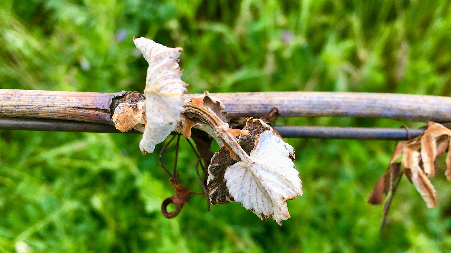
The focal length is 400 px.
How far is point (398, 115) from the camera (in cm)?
15.6
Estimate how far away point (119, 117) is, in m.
0.120
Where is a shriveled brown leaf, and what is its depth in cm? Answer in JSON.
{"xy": [229, 160], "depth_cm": 12.2}
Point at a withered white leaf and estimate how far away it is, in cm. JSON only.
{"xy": [161, 92], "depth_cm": 10.4}
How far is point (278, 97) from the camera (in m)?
0.146
